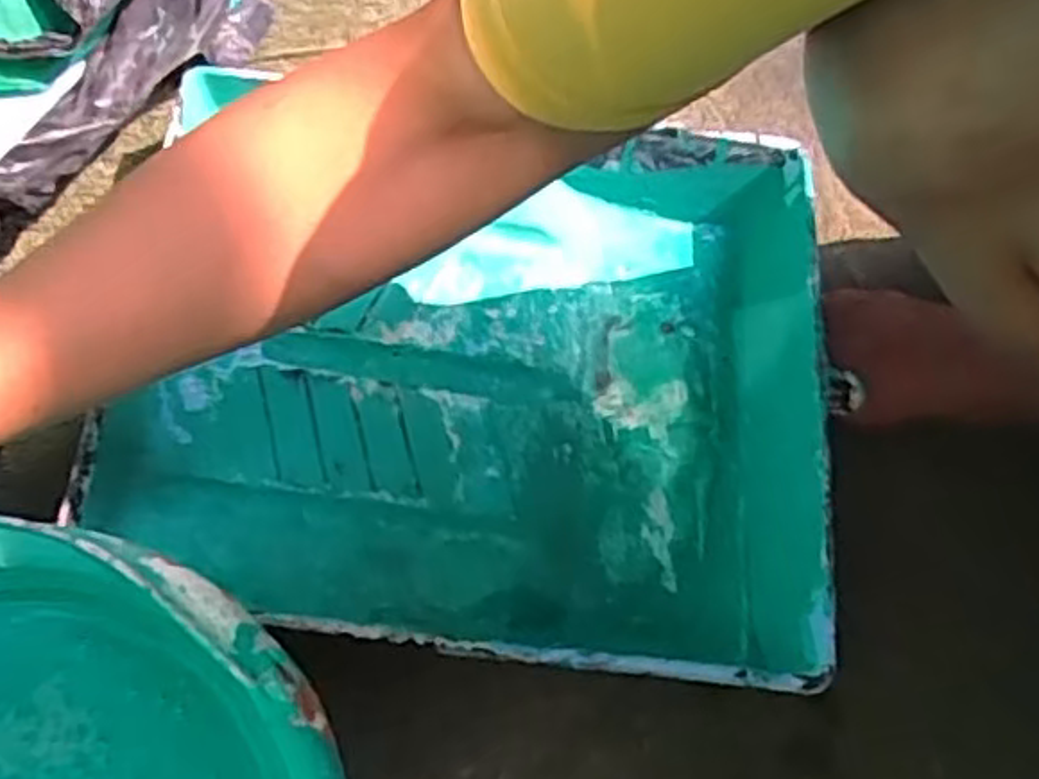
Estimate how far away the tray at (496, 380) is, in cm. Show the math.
Opposite edges: (67, 481), (832, 477)
Physical size ≈ 38.6 cm
Size in the image = √((832 - 67)² + (481 - 477)²) = 765 px
Focal length ≈ 1040 px
Depth = focal length · physical size / size in the image = 1040 · 38.6 / 765 = 52.5 cm
